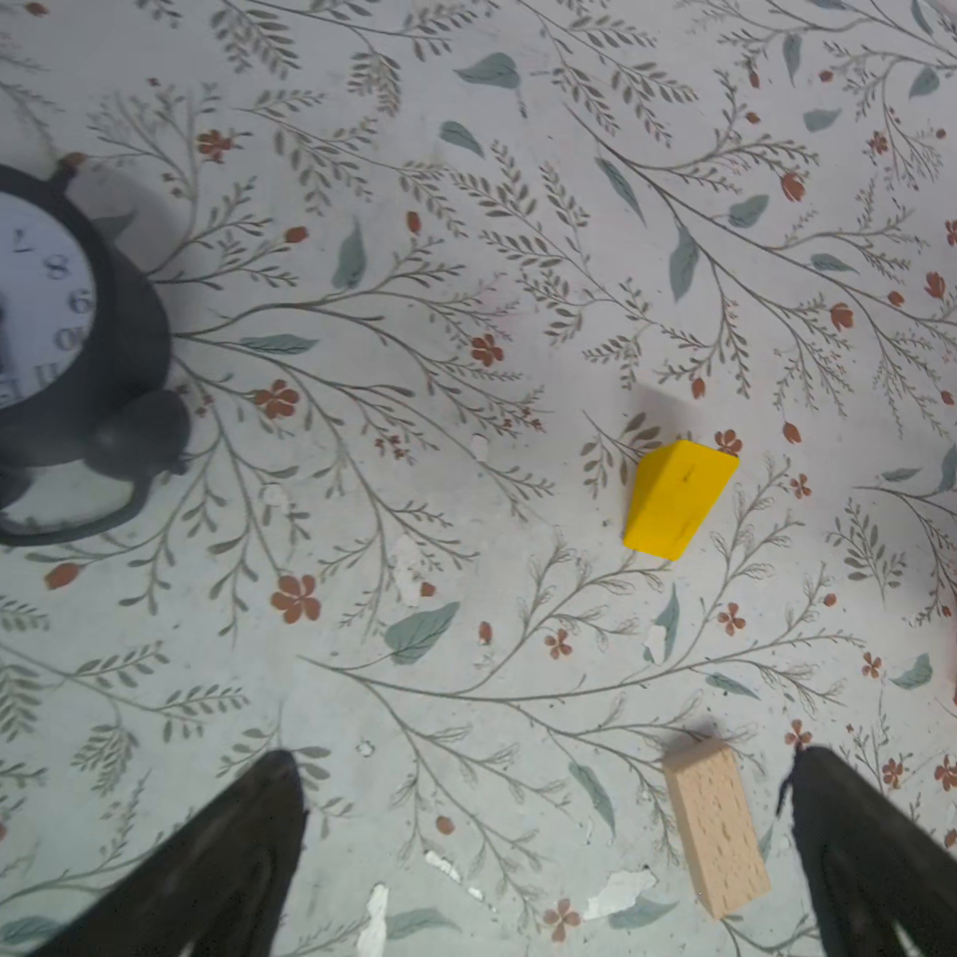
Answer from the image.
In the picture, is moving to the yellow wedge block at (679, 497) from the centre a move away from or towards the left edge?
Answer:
away from
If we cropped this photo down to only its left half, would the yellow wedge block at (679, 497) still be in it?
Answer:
no
